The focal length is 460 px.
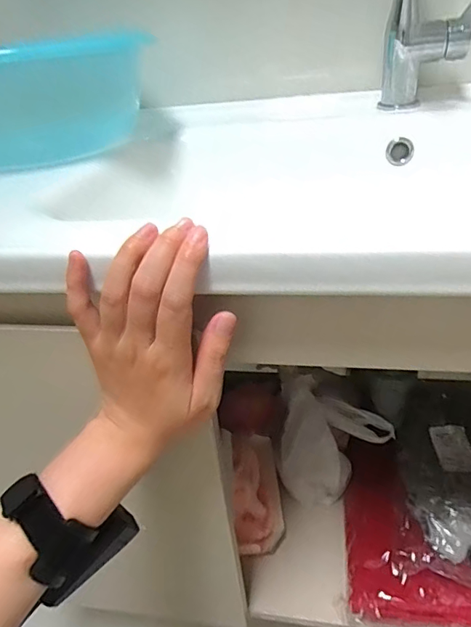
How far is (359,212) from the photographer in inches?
20.44

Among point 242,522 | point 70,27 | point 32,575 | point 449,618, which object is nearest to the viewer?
point 32,575

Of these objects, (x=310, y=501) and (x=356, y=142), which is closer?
(x=356, y=142)

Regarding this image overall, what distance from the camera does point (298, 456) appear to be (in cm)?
57.0

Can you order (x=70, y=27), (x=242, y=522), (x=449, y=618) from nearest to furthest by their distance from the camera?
(x=449, y=618) < (x=242, y=522) < (x=70, y=27)

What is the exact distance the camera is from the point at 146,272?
248 millimetres

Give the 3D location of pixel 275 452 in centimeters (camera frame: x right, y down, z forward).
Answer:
(5.4, 18.9, 62.1)

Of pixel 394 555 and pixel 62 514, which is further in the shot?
pixel 394 555

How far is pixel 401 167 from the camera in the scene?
1.739 ft

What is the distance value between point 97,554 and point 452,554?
0.389 meters

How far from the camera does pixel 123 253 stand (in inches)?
9.95

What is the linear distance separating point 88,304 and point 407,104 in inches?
19.02

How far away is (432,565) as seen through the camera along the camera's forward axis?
0.482 m

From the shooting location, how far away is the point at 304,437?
570 millimetres

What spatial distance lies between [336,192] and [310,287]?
0.286 metres

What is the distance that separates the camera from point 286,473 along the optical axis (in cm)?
58.3

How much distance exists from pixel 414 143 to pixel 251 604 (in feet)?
1.879

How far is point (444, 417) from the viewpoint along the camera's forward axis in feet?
2.007

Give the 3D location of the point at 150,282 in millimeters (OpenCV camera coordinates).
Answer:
(-46, -17, 247)

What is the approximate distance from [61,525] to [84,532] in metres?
0.017

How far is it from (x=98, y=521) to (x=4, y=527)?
0.051 m

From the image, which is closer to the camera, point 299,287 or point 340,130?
point 299,287

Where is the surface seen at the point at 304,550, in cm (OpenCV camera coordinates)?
(8.9, 30.5, 58.8)
